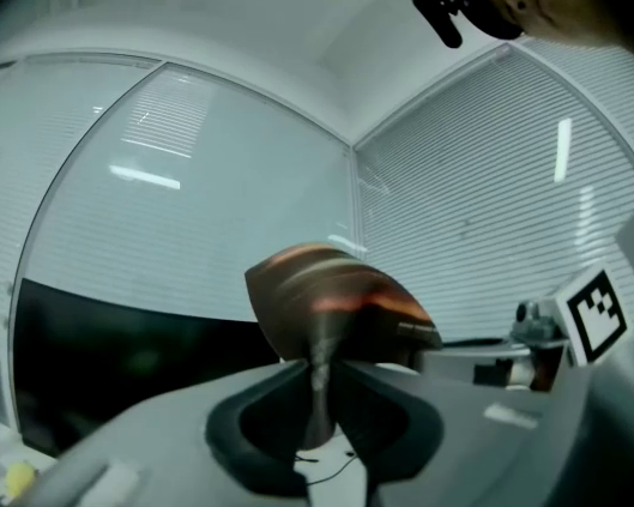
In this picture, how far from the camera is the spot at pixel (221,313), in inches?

18.2

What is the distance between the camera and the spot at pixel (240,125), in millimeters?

675

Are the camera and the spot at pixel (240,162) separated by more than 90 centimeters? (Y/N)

N

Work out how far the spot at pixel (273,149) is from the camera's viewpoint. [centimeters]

74.9

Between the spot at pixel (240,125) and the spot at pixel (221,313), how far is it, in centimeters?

76.8

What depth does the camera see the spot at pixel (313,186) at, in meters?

0.835

